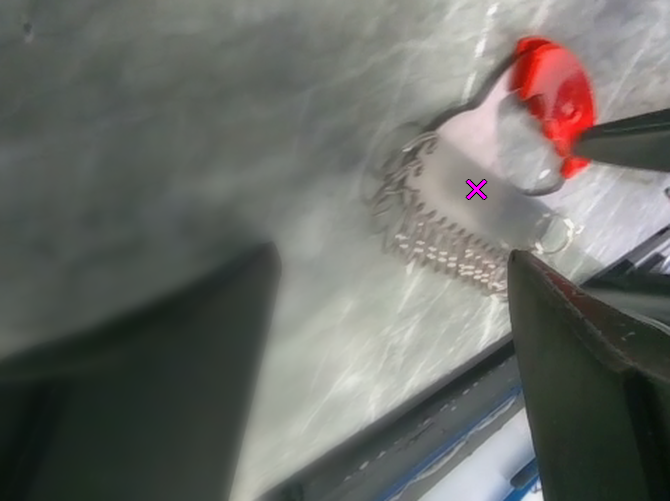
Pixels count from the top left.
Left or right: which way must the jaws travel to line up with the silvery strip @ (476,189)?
right

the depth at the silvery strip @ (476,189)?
22.6 centimeters

